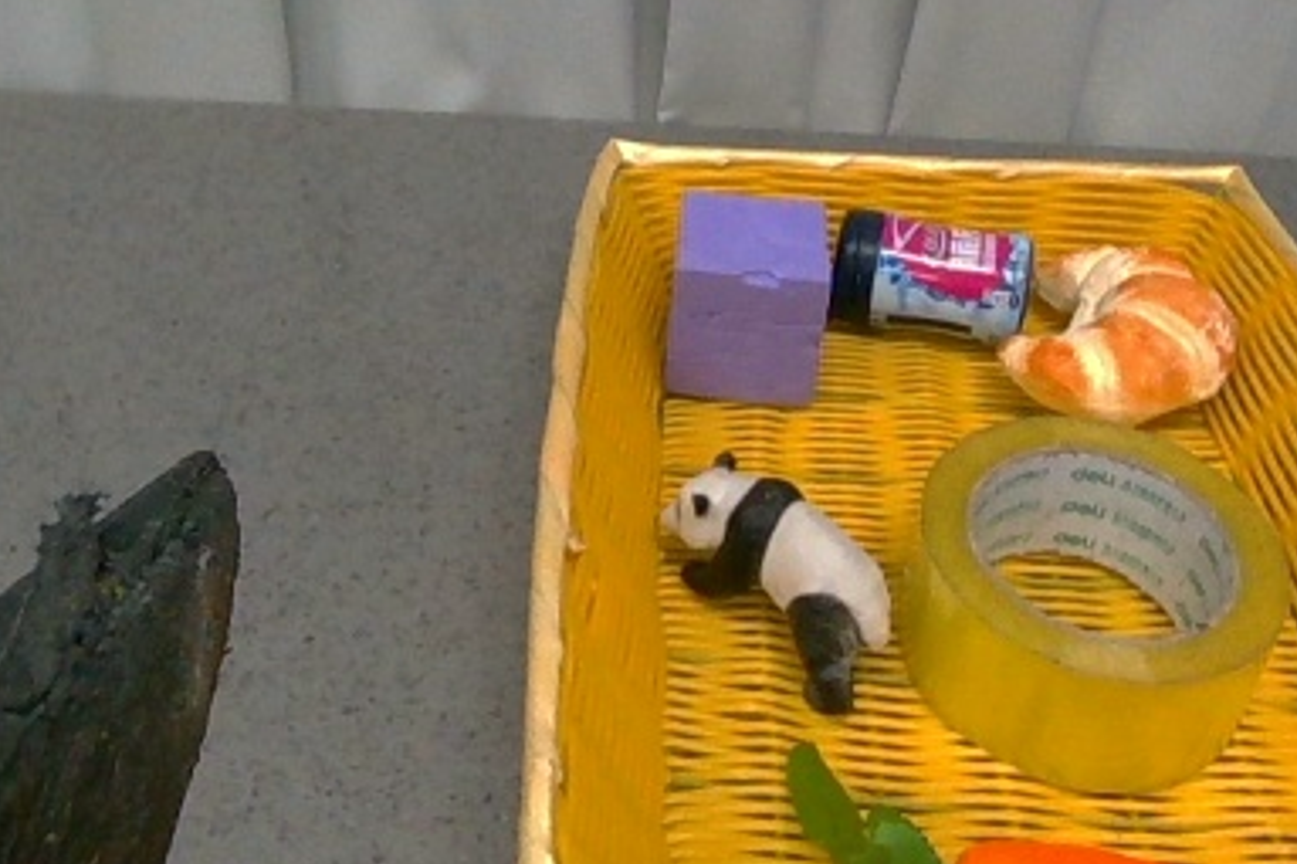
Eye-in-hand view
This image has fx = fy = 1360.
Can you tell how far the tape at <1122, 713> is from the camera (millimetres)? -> Approx. 373 mm
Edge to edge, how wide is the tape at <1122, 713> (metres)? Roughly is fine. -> Approx. 0.10 m
